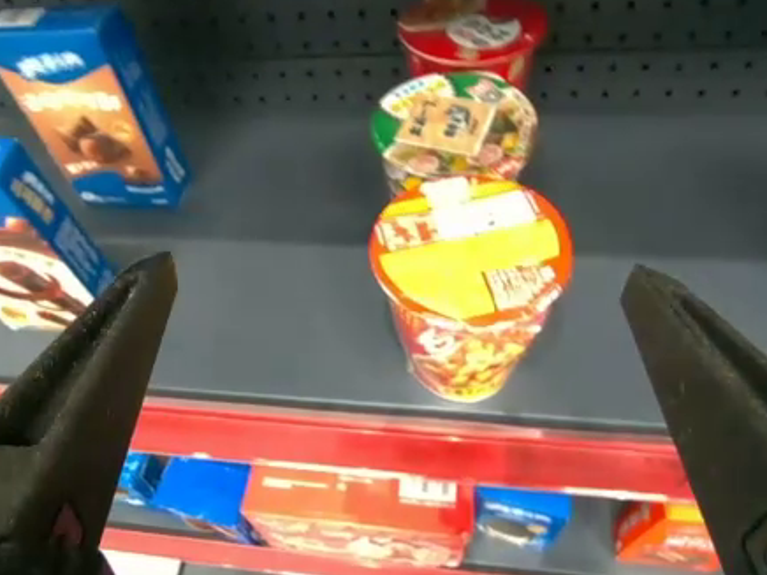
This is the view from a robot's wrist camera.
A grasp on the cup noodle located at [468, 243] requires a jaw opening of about 8.9 centimetres.
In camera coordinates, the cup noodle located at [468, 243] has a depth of 27.3 centimetres.
